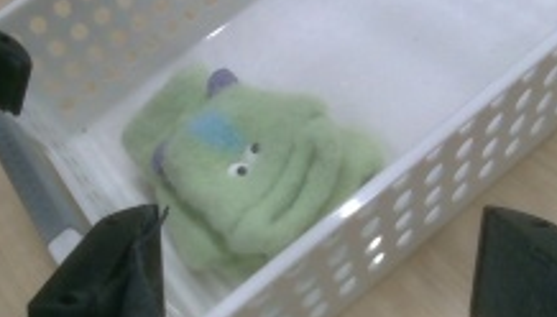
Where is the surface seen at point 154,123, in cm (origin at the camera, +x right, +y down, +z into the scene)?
(-6.0, -1.6, 27.1)

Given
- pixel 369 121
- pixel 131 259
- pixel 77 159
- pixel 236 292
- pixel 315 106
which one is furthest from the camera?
pixel 77 159

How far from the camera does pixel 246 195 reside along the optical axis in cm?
22.6

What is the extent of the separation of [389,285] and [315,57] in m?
0.143

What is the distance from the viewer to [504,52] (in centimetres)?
28.6

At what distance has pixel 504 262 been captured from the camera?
0.091 meters

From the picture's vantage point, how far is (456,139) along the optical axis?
0.606ft

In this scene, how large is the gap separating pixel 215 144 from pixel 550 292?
7.02 inches

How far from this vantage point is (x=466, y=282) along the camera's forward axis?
8.89 inches

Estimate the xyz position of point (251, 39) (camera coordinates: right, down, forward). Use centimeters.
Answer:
(-1.6, -7.1, 34.2)

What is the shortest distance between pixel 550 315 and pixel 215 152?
0.177 meters

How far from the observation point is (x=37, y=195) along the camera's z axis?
0.199 meters

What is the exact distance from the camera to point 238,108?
0.247 metres

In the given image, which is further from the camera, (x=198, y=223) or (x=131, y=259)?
(x=198, y=223)

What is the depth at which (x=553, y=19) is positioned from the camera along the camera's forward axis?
29.0 cm

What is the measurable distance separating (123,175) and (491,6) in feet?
0.715

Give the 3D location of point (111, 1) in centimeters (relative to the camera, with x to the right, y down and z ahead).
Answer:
(-9.1, -8.5, 30.6)

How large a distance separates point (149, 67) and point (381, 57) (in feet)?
0.454

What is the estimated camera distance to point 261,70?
1.066 feet

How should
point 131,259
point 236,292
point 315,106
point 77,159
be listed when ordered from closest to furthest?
point 131,259 < point 236,292 < point 315,106 < point 77,159

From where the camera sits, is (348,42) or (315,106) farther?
(348,42)

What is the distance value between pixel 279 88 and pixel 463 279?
14.5 cm
